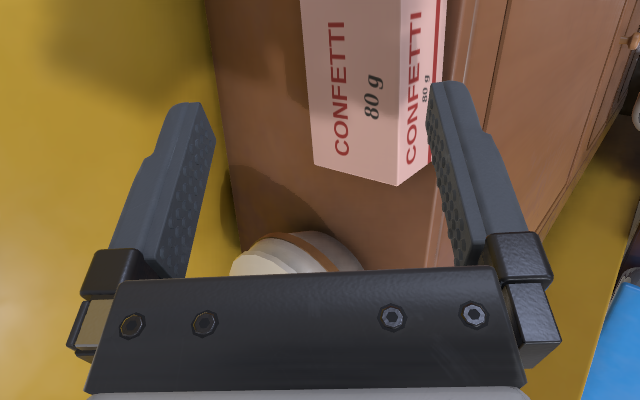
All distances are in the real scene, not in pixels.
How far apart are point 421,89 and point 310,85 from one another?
0.149ft

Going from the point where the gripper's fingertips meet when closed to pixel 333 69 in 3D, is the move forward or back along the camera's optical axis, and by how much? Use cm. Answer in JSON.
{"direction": "forward", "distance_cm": 3.0}

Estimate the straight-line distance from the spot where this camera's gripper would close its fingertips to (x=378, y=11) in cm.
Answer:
4.2

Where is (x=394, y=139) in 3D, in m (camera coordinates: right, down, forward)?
(0.028, -0.023, 0.152)

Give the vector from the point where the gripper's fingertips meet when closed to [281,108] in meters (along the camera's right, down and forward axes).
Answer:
(-0.021, -0.026, 0.108)

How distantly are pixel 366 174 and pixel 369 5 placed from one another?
64 mm

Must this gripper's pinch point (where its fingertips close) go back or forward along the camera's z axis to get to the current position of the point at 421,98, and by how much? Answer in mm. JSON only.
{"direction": "forward", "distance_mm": 29}

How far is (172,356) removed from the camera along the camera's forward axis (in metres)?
0.066

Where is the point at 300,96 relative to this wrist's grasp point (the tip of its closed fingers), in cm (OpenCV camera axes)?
(-0.9, -3.0, 9.5)

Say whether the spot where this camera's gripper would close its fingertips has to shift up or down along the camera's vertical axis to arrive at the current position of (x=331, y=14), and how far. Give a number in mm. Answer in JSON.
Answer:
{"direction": "up", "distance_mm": 40}

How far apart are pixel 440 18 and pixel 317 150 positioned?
7.2 centimetres

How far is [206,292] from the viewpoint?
0.072 meters

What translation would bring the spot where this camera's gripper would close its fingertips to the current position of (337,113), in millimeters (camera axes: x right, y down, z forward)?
(9, -8, 37)

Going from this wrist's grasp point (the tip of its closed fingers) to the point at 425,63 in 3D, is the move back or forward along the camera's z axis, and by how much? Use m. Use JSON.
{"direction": "forward", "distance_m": 0.024}

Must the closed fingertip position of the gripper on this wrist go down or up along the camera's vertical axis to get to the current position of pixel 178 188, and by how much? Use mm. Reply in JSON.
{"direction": "down", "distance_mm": 25}

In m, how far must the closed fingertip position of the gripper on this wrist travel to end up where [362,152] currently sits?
0.042

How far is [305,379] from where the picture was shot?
0.061 meters

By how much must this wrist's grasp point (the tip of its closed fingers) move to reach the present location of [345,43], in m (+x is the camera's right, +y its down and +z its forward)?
(0.011, -0.030, 0.022)

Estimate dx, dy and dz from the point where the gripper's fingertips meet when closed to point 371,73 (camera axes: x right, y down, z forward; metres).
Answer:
(0.020, -0.019, 0.020)

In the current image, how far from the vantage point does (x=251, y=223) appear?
308 mm
